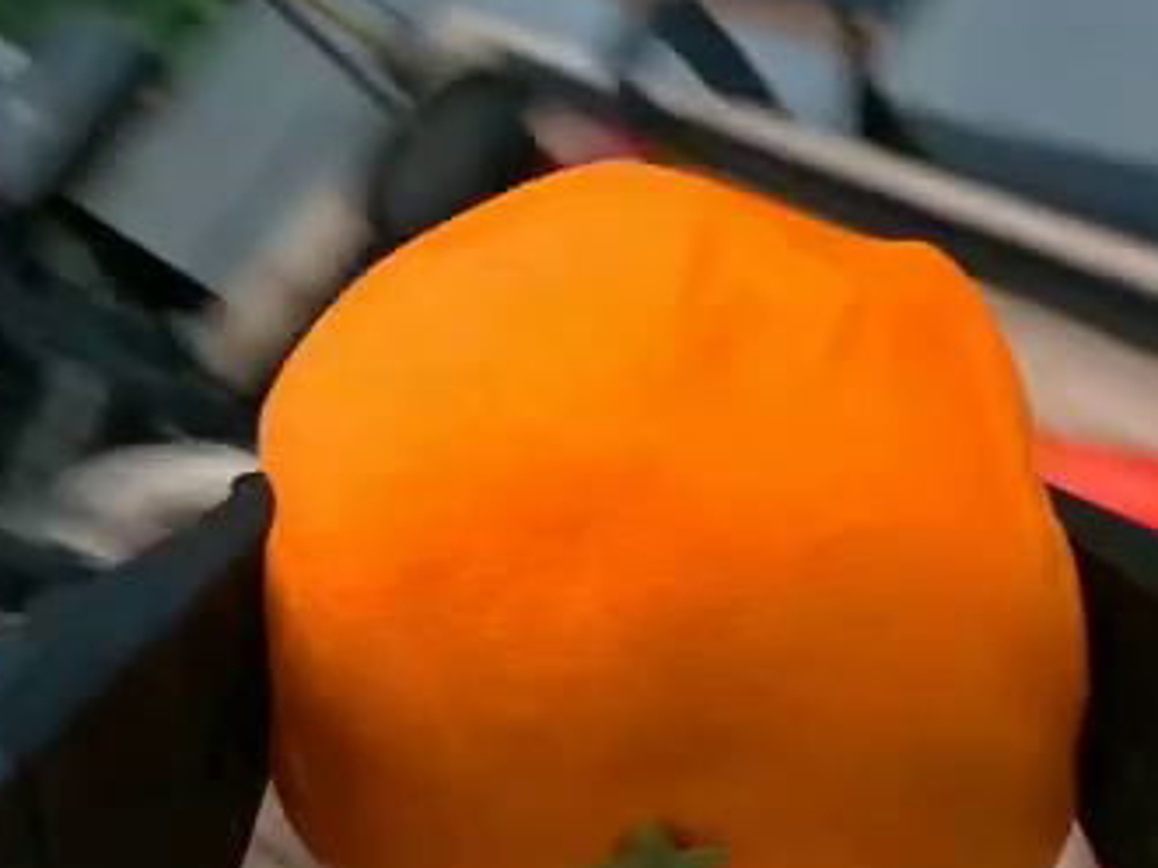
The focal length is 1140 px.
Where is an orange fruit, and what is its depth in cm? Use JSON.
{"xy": [676, 621], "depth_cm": 7.6}
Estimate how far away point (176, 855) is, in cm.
7.4
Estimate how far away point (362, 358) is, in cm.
9.0
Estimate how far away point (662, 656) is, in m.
0.077
